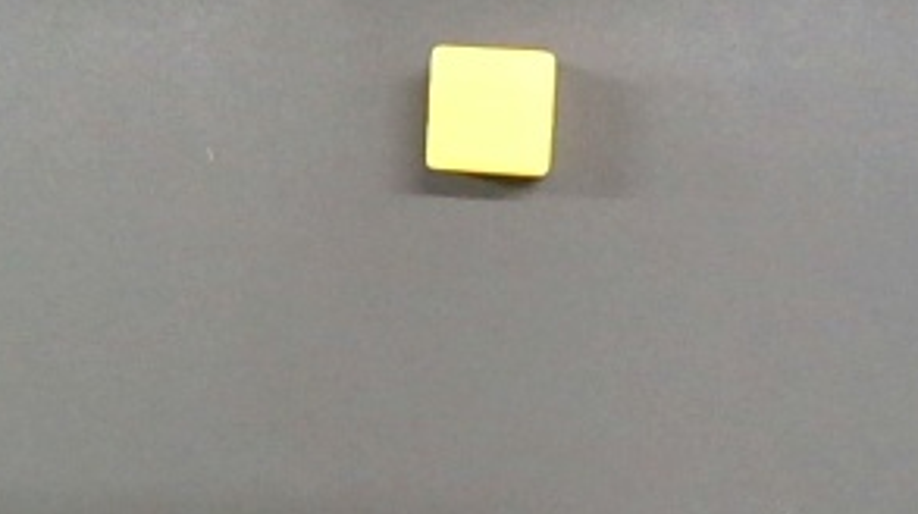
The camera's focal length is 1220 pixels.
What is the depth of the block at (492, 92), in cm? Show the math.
True size ≈ 5.0 cm
Endpoints: (489, 173), (494, 48)
Size in pixels = √((494 − 489)² + (173 − 48)²) = 125 px
Distance = focal length × true size ÷ size in pixels = 1220 × 5.0 ÷ 125 = 48.8 cm
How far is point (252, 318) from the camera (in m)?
0.560
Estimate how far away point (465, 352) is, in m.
0.557
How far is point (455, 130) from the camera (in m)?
0.493
